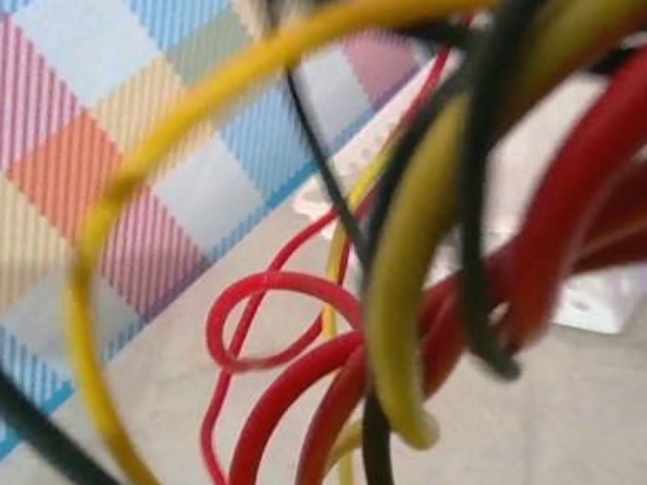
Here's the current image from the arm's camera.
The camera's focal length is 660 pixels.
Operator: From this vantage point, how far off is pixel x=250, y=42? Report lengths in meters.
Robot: 0.672 m
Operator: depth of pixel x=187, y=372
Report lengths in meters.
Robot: 0.495 m
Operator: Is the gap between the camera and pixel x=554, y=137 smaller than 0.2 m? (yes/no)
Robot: no
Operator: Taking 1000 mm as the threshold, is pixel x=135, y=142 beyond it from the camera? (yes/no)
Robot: no
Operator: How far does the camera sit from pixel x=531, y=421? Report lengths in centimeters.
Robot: 30.0 cm
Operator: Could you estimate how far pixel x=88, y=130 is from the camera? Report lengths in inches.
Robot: 23.5 in
